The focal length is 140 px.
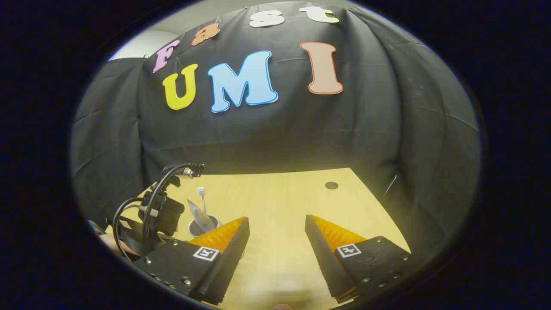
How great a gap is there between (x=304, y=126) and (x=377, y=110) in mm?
373

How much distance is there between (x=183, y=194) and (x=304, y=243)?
573mm

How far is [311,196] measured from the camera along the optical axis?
48.2cm

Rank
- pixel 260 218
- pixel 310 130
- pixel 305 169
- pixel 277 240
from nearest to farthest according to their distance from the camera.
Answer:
pixel 277 240
pixel 260 218
pixel 310 130
pixel 305 169

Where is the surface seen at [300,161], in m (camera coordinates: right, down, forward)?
(0.118, 0.013, 0.662)

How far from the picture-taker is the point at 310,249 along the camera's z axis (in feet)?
0.871

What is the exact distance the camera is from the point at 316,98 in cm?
51.6

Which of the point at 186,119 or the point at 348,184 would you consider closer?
the point at 348,184

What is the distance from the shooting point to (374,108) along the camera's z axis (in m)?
0.470

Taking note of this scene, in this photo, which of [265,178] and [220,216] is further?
[265,178]

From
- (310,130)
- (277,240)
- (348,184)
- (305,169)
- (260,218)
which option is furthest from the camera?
(305,169)

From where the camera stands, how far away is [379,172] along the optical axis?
1.904 ft

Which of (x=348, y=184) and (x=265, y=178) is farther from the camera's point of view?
(x=265, y=178)

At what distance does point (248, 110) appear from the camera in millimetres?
589

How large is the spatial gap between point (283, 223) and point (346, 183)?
0.331m

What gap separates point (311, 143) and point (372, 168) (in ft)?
1.167

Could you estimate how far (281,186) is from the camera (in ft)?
1.886

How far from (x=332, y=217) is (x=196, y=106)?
85.6 cm

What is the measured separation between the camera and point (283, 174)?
2.209ft

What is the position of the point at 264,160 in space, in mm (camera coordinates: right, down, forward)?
(-59, 9, 689)

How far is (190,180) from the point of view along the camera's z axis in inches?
26.54

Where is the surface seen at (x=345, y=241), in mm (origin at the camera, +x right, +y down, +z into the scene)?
(56, 75, 82)

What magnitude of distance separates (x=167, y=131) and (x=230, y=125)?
1.678 feet
